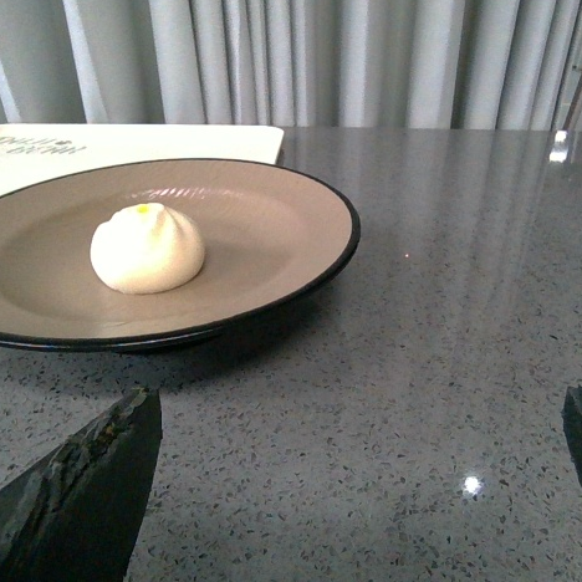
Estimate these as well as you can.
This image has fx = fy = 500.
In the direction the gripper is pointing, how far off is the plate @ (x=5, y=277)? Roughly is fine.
6 in.
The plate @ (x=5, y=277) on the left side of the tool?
Yes.
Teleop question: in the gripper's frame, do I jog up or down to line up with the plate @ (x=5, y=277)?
Down.
